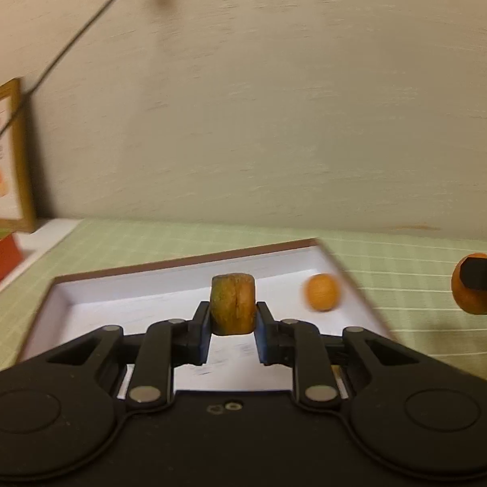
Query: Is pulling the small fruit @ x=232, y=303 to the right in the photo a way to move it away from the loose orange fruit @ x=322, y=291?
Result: no
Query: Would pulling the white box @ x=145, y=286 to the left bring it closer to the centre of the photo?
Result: no
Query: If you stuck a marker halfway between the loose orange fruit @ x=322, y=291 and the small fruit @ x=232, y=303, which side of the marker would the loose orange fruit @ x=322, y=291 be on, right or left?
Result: right
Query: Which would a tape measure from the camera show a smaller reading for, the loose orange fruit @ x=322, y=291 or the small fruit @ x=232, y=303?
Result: the small fruit
